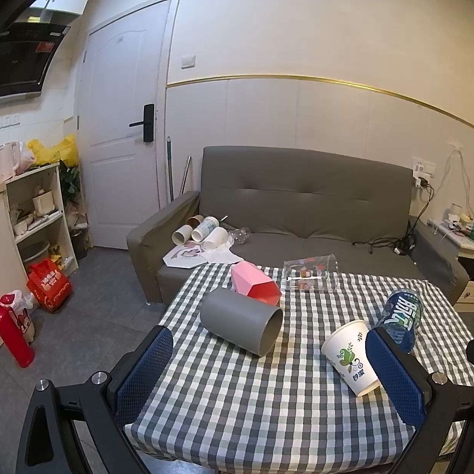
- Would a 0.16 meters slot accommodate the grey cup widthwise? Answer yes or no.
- yes
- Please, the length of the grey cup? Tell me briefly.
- End to end, the grey cup spans about 0.116 meters.
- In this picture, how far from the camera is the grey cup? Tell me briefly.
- Along the camera's viewing axis, the grey cup is 0.283 meters out.
